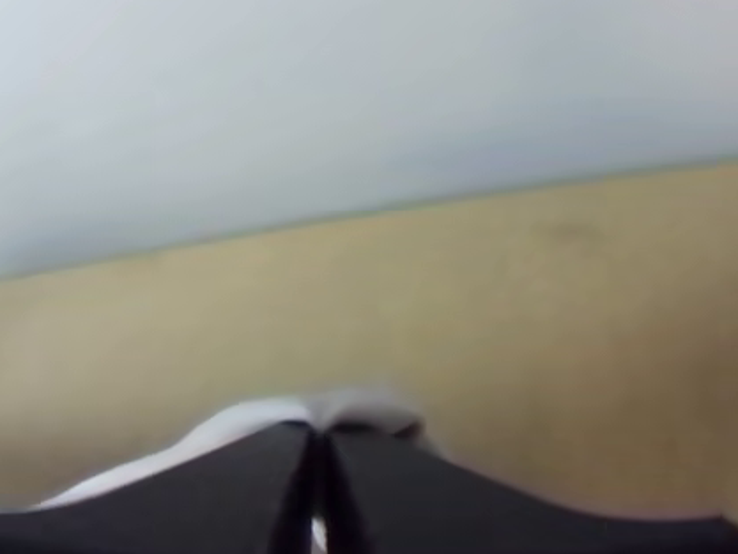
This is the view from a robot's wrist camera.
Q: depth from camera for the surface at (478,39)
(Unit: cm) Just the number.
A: 32.0
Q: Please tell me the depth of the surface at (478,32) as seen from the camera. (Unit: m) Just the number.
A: 0.317
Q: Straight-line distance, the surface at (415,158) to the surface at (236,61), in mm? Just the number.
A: 128
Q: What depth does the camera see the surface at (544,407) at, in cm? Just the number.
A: 25.9
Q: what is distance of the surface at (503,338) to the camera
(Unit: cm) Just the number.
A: 29.1
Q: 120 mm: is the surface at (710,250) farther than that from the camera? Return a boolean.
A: true
